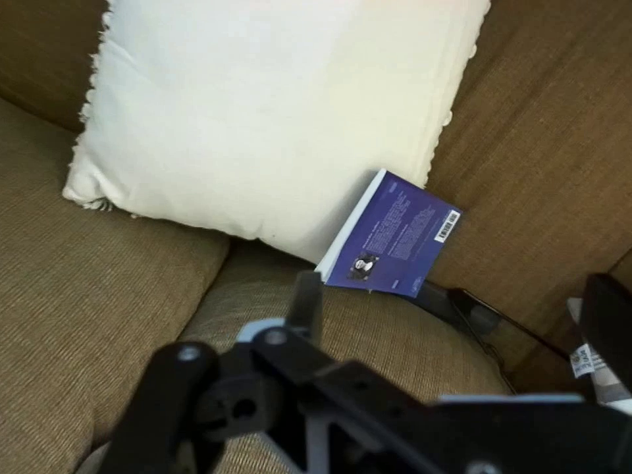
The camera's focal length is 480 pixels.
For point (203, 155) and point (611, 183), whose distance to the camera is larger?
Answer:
point (611, 183)
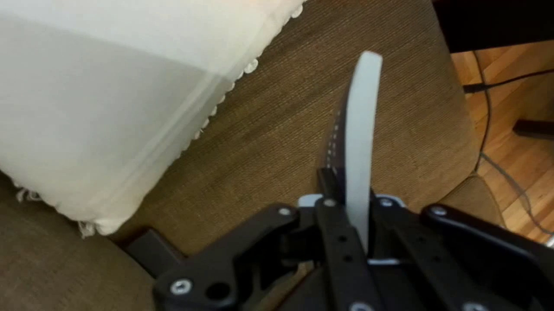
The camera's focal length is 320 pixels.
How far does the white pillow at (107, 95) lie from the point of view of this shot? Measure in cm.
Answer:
about 26.2 cm
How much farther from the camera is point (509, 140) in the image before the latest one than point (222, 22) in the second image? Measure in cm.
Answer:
37.0 cm
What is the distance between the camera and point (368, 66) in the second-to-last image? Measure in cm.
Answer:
about 53.0 cm
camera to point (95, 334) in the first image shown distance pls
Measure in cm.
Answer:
about 51.3 cm
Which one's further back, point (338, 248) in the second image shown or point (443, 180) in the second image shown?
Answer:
point (443, 180) in the second image shown
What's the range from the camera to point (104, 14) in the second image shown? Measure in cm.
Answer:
about 23.9 cm
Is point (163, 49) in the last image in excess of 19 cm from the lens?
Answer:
yes
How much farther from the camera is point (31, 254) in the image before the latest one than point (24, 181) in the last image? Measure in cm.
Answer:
23.2 cm
